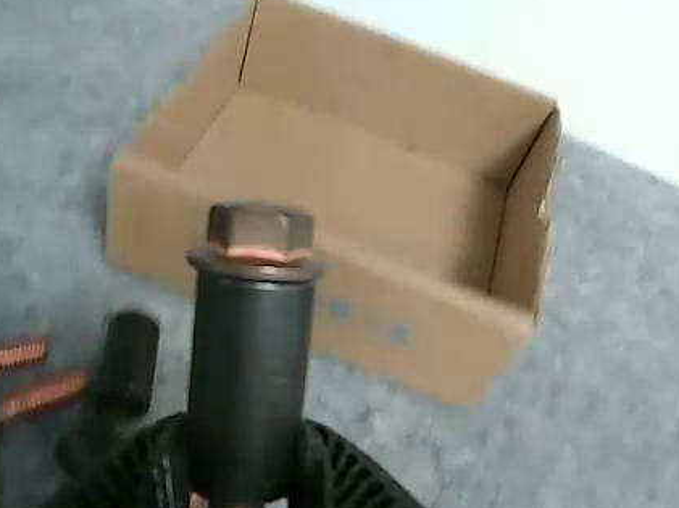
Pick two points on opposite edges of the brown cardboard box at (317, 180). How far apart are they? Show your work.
Physical size ≈ 15.1 cm
Edges: (150, 116), (543, 267)
Size in pixels = √((543 − 150)² + (267 − 116)²) = 421 px
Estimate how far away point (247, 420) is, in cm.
10.9
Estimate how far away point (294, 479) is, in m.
0.116
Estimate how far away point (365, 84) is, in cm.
34.5
